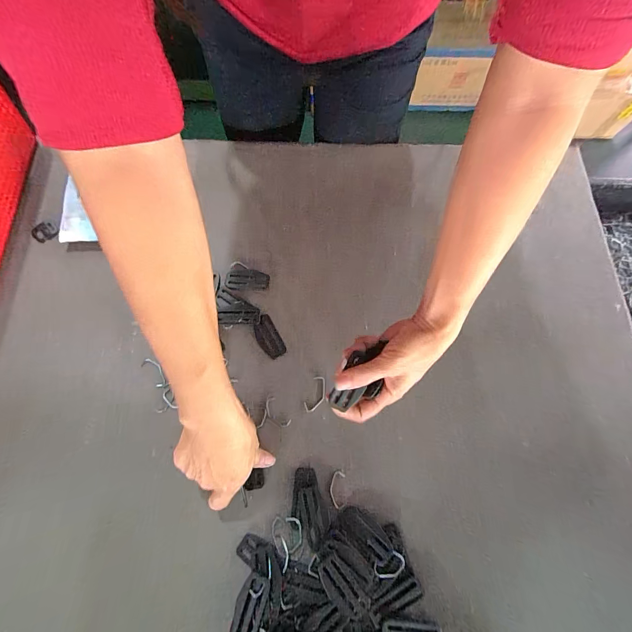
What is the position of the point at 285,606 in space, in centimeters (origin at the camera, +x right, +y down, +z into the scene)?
(-3.0, 28.7, 31.1)

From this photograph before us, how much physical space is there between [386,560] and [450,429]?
15.6 centimetres

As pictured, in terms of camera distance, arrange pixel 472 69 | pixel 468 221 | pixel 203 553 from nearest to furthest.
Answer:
pixel 468 221, pixel 203 553, pixel 472 69

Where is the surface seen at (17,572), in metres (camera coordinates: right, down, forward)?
(-0.297, 0.256, 0.313)

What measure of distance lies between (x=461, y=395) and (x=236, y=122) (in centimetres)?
50.0

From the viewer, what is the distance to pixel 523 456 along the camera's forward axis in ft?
1.221

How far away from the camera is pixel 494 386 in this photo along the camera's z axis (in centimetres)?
39.7

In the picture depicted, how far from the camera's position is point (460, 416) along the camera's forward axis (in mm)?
385

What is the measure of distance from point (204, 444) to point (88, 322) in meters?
0.272

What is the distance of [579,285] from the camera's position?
0.429 metres

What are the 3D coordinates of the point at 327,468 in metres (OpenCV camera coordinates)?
(0.013, 0.173, 0.356)

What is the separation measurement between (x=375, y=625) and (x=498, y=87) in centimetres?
49.2

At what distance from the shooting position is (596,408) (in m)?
0.386

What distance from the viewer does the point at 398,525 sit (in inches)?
13.37

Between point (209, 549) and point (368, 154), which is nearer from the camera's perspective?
point (209, 549)

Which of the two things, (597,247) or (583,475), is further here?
(597,247)

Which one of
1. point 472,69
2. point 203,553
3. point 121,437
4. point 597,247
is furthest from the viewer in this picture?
point 472,69

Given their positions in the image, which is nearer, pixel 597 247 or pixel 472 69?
pixel 597 247

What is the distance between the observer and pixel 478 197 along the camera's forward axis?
10.27 inches

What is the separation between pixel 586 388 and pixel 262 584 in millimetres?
438

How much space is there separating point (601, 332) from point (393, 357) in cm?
32.7

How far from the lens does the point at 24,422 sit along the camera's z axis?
36.3 centimetres

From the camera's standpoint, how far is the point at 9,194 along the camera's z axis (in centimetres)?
44.0
